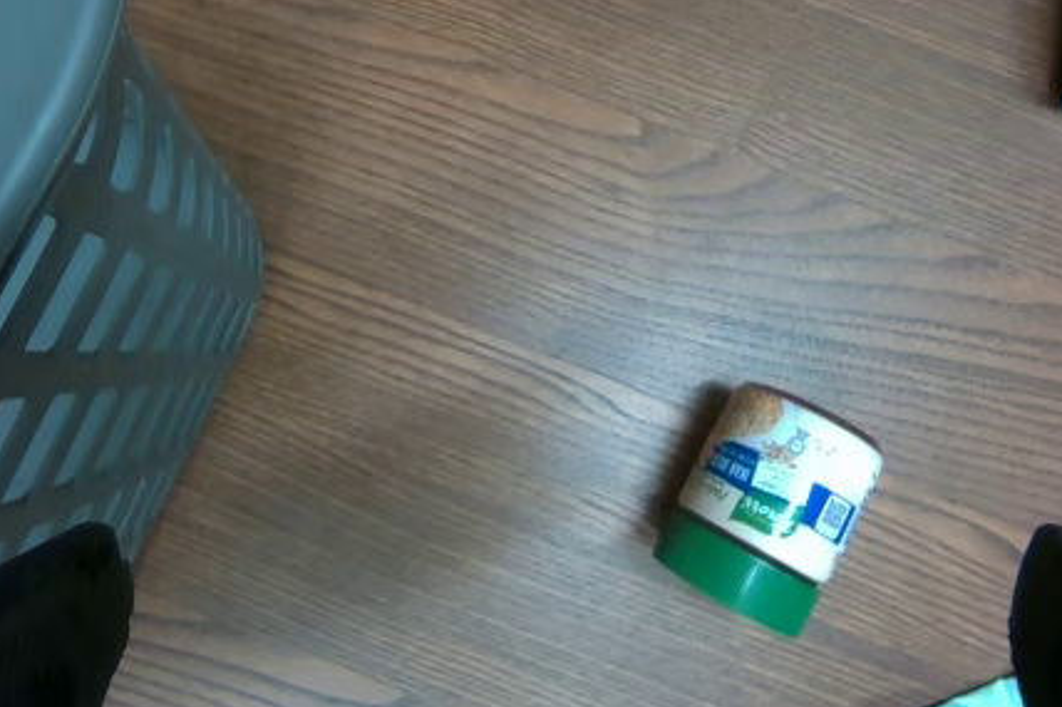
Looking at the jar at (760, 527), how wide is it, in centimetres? roughly 6.2 centimetres
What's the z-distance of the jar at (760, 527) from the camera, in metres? roughly 0.306 metres
